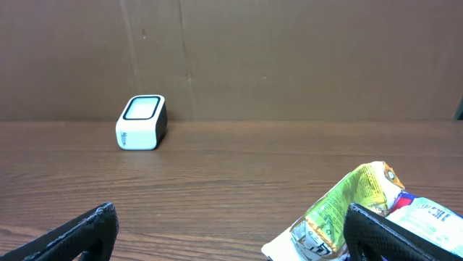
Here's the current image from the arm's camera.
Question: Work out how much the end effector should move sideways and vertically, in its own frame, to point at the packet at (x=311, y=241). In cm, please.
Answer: right 7.4, down 11.0

